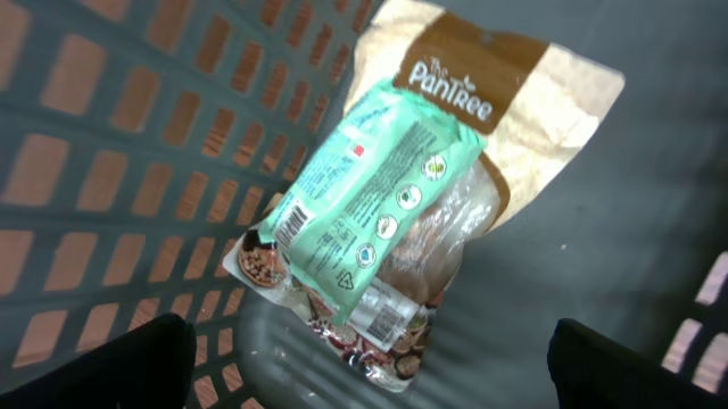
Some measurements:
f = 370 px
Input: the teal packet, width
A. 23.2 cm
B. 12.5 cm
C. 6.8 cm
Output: C
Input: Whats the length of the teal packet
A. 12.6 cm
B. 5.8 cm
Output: A
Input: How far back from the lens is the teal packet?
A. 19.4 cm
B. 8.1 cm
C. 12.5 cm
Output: A
